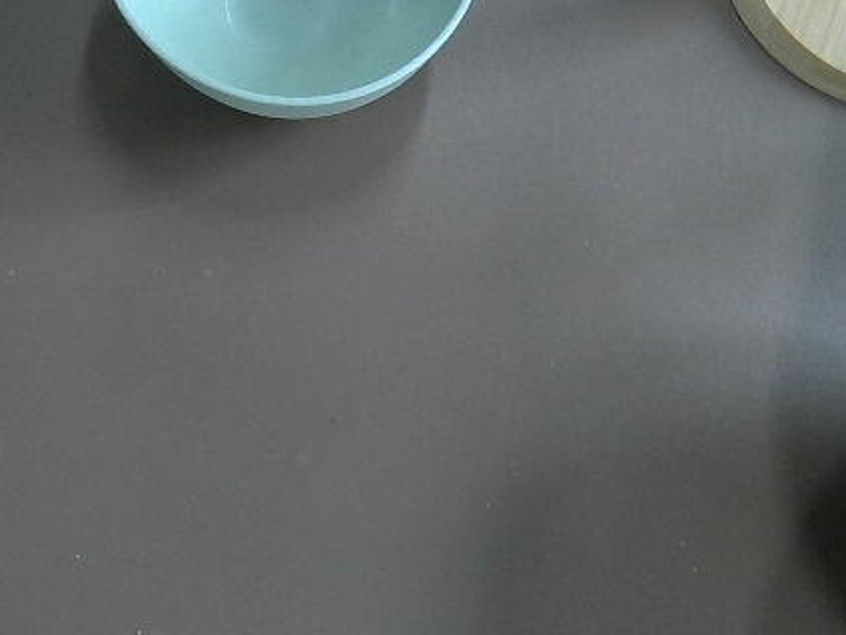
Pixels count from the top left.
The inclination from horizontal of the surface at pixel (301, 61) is 14°.
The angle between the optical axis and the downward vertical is 12°.
